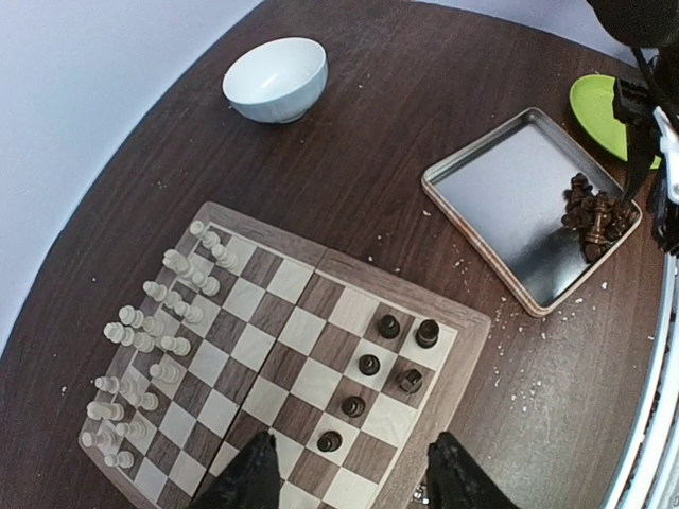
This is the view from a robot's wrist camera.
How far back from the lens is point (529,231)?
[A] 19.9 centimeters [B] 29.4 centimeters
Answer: B
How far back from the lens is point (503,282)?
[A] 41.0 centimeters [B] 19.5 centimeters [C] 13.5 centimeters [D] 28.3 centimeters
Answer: D
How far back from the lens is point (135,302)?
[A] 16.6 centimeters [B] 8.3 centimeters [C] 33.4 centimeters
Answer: C
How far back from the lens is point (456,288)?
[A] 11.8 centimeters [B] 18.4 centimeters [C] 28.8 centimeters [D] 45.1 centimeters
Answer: C
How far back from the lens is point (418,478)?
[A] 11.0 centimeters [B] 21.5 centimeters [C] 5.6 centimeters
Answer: B
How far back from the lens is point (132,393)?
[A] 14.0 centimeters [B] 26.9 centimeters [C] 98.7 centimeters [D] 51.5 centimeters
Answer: B
